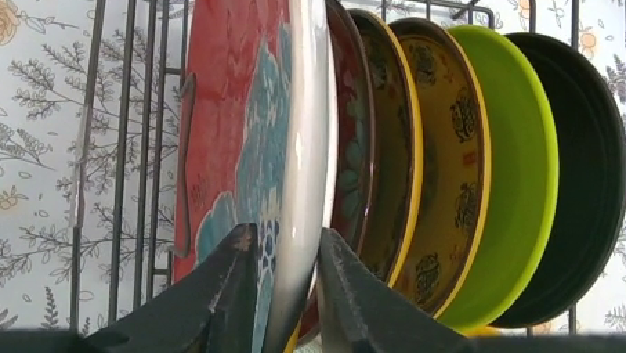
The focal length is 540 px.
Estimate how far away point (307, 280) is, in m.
0.120
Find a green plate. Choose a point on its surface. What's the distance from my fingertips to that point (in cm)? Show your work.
Where the fingertips would meet: pixel (285, 238), depth ≈ 14.9 cm
Green plate: pixel (517, 105), depth ≈ 21.7 cm
Ahead = object depth - fingertip depth = 21.7 - 14.9 = 6.8 cm
Right of the fingertips ≈ 9.3 cm
Down from the fingertips ≈ -4.5 cm
Distance = √(ahead² + right² + down²) = √(6.8² + 9.3² + (-4.5)²) = 12.4 cm
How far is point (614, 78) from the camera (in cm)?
39.7
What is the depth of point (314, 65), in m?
0.124
